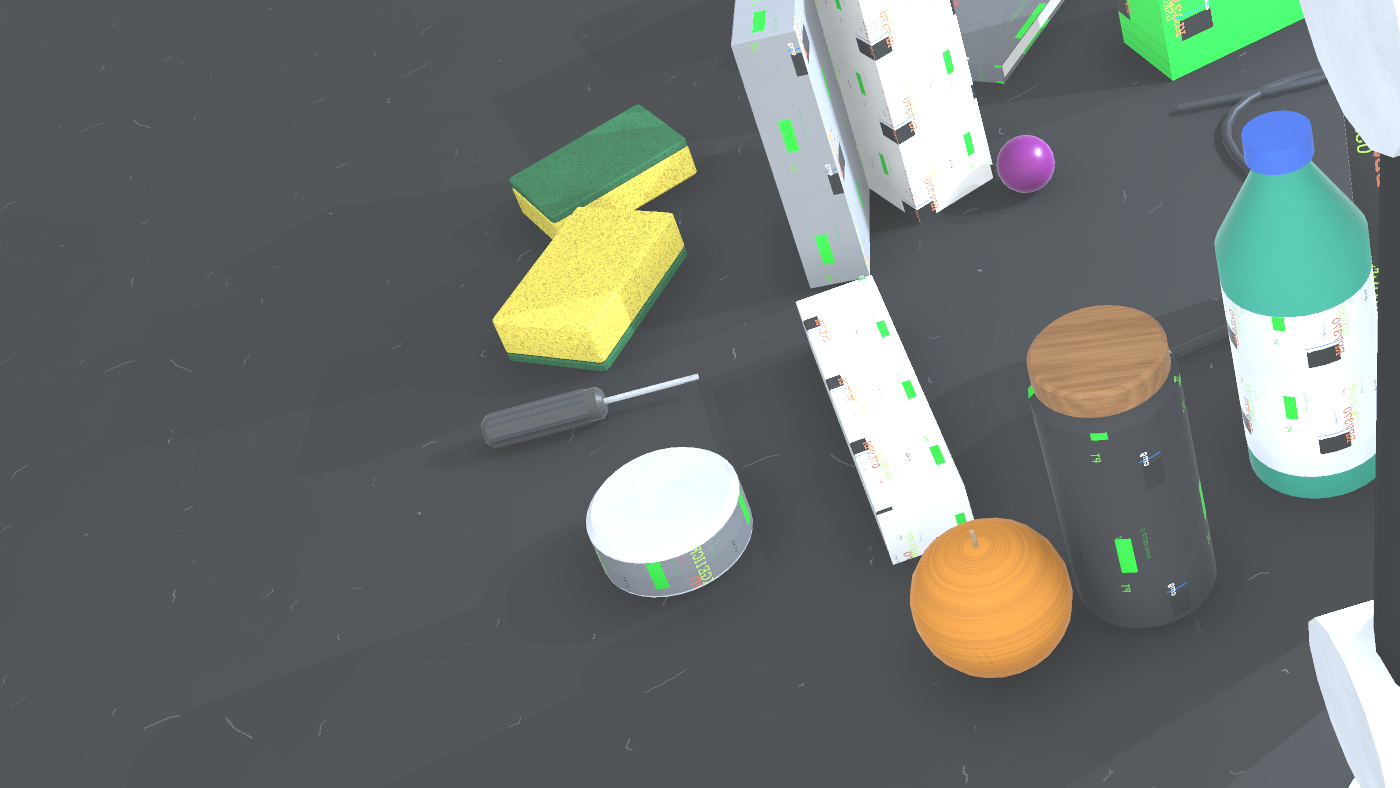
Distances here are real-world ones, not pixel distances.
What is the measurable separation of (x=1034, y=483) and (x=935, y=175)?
0.257 m

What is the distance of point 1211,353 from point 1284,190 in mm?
205

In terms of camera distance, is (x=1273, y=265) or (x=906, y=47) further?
(x=906, y=47)

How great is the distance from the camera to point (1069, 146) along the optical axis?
128.5 cm

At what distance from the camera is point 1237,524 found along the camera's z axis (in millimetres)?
1014

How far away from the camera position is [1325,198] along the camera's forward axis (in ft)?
3.023

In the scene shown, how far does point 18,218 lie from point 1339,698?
1.165m

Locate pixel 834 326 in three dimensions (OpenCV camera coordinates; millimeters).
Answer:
(75, -38, 1157)

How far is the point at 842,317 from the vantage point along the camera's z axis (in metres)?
1.161

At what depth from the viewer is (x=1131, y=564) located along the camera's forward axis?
94.7cm

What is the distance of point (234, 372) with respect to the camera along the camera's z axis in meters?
1.365

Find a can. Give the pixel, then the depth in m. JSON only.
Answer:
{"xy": [669, 521], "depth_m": 1.081}

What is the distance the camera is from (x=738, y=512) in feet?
3.560

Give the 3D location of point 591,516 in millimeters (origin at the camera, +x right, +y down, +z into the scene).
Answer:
(-58, 65, 1102)

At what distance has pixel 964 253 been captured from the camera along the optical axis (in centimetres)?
123.5

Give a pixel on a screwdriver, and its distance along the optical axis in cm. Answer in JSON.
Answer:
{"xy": [556, 413], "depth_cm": 120.6}

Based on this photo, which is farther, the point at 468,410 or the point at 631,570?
the point at 468,410

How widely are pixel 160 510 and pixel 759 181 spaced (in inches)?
17.05

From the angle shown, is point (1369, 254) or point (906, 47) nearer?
point (1369, 254)
